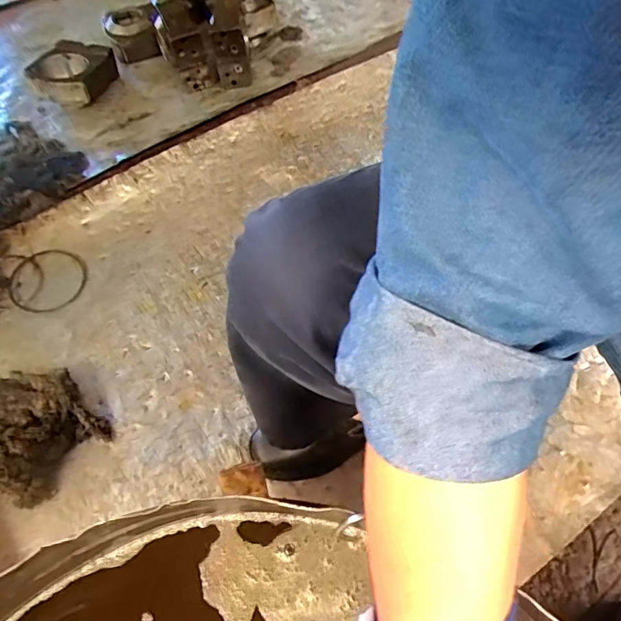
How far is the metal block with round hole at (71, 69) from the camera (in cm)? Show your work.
Edges: (24, 72), (118, 72)
Actual size ≈ 20.4 cm
Apparent size = 118 − 24 = 94 px
Focal length ≈ 500 px
Distance from the camera = focal length × actual size / apparent size = 500 × 20.4 / 94 = 108.5 cm
